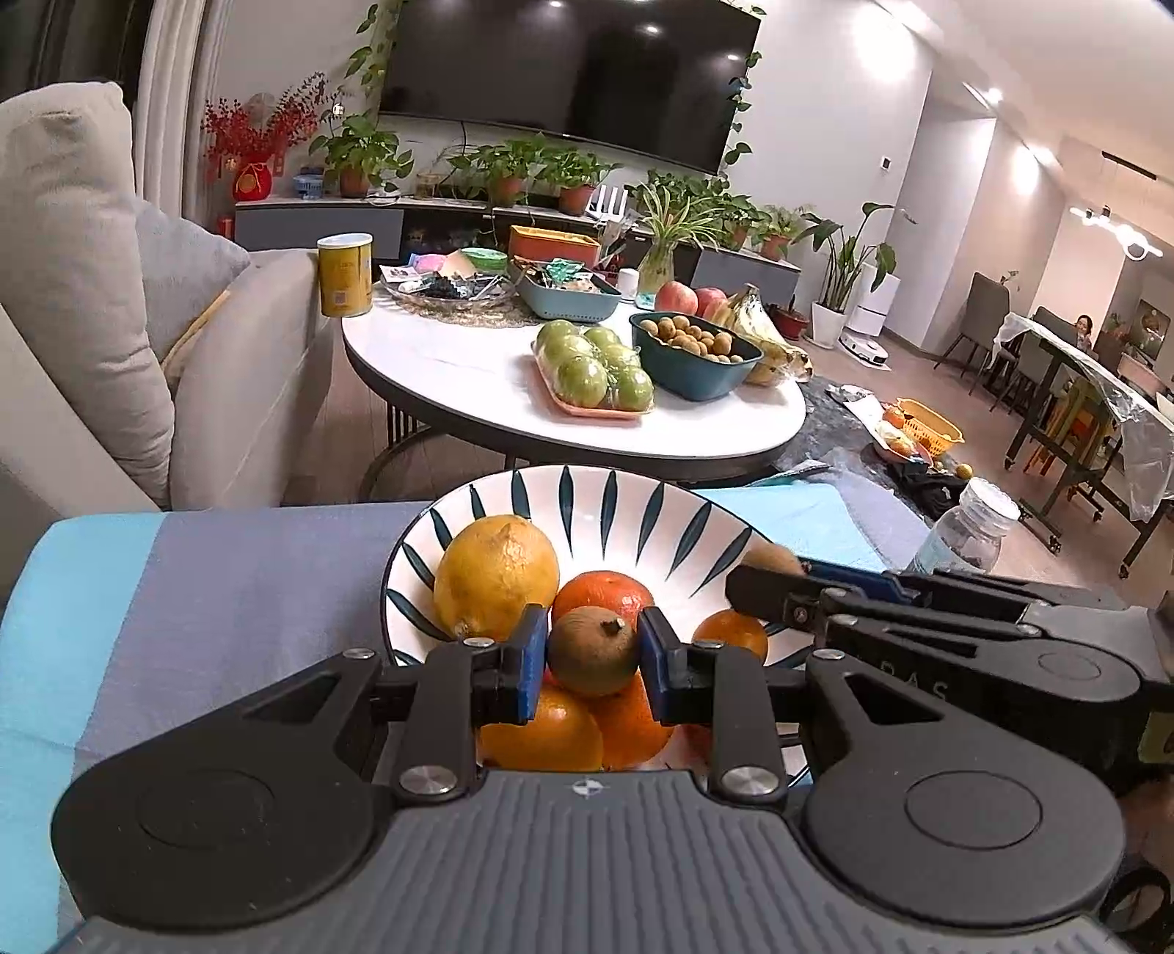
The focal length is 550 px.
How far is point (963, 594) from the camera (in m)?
0.164
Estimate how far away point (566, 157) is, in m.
2.060
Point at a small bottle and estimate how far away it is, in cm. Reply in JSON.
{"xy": [968, 534], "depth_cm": 26.4}
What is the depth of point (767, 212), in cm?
264.9
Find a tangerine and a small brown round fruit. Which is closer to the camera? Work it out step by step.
Tangerine: pixel (613, 591), depth ≈ 20.0 cm
Small brown round fruit: pixel (593, 650), depth ≈ 13.8 cm
Comparison: 13.8 < 20.0
Closer to the camera: small brown round fruit
